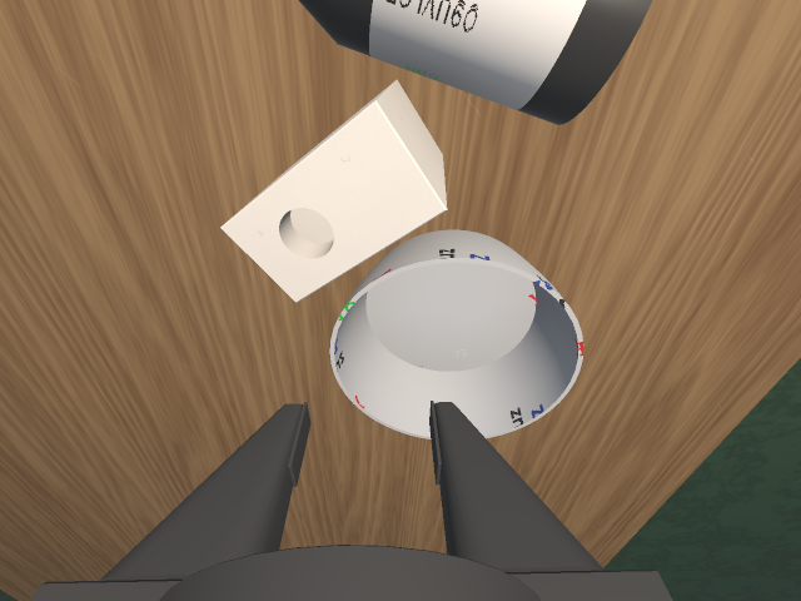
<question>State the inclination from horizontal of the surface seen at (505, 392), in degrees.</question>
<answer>78°</answer>
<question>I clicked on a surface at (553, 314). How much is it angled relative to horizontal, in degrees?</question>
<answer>78°</answer>
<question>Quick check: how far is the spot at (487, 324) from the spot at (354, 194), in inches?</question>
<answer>5 inches</answer>
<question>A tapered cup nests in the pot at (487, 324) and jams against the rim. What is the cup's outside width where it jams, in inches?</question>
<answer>4 inches</answer>
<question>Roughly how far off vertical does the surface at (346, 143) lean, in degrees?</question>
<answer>90°</answer>
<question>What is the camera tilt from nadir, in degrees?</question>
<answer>35°</answer>
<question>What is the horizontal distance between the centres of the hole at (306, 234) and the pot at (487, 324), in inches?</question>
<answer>3 inches</answer>
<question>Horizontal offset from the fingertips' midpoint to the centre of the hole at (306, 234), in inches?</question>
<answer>2 inches</answer>
